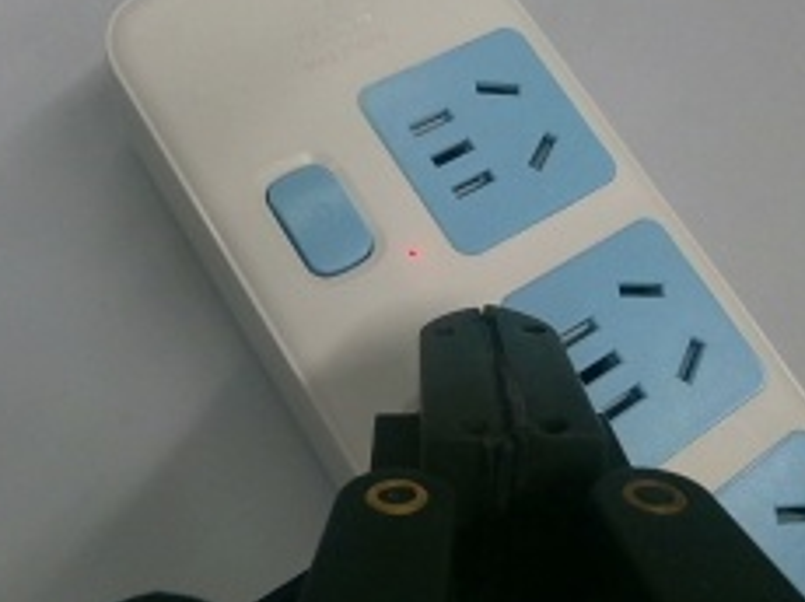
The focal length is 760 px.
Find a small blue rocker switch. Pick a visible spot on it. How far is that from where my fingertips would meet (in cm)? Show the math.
Where the fingertips would meet: at (477, 376), depth ≈ 11.4 cm
Small blue rocker switch: at (316, 222), depth ≈ 11.9 cm
Forward = object depth − fingertip depth = 11.9 − 11.4 = 0.5 cm
Right of the fingertips ≈ -2.5 cm
Down from the fingertips ≈ -2.4 cm
Straight-line distance = √(forward² + right² + down²) = √(0.5² + (-2.5)² + (-2.4)²) = 3.5 cm
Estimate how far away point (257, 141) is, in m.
0.122
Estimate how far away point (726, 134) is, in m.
0.175
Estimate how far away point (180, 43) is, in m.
0.125
